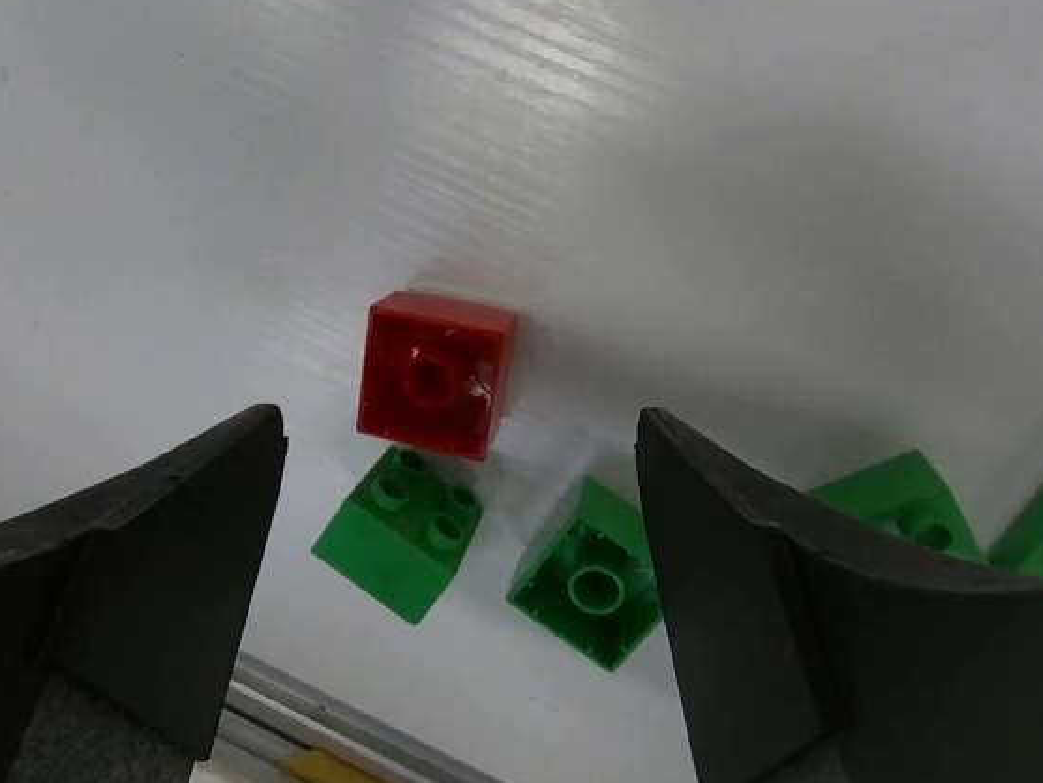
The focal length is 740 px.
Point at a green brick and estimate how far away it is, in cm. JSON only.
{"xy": [400, 534], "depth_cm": 17.1}
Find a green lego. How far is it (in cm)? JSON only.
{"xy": [901, 494], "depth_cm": 15.6}
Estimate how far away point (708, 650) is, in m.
0.102
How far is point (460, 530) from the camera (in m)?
0.178
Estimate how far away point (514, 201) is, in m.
0.175
